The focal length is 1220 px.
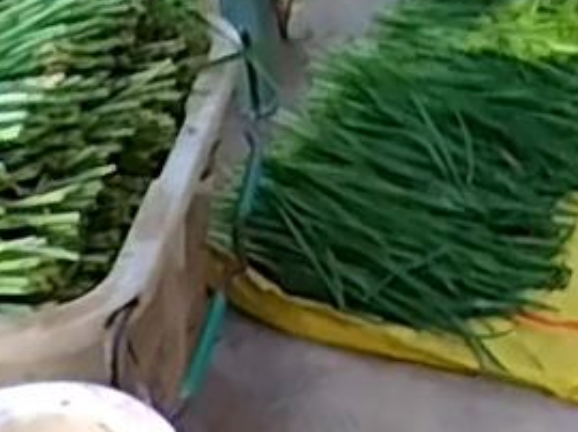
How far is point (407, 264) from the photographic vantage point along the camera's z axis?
1.204 metres

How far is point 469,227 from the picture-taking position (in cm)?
125.4

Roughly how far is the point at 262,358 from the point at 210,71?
12.85 inches

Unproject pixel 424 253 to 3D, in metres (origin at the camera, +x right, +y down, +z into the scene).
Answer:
(0.136, 0.038, 1.214)

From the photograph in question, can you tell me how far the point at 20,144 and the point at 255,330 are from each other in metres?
0.492

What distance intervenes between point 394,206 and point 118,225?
529mm

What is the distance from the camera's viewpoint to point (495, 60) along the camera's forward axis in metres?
1.483

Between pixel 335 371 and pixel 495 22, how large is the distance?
2.040ft

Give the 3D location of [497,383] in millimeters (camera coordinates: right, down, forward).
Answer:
(194, 156, 1118)

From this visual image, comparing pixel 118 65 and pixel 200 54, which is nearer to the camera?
pixel 118 65

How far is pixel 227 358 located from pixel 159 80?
1.244ft

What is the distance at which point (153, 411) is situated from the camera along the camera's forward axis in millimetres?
617

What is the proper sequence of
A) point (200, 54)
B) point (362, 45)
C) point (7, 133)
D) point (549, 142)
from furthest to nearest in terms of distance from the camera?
1. point (362, 45)
2. point (549, 142)
3. point (200, 54)
4. point (7, 133)

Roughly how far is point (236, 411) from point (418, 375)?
0.574 ft

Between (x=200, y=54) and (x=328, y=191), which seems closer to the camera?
(x=200, y=54)

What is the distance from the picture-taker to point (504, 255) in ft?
4.062

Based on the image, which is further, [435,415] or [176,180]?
[435,415]

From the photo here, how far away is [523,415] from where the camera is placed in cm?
108.1

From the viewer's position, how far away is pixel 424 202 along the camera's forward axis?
4.222 ft

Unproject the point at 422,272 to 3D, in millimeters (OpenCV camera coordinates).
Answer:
(133, 56, 1199)

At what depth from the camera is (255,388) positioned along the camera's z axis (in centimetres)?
112.5

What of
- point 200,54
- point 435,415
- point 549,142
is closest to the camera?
point 200,54

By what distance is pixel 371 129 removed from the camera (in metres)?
1.392
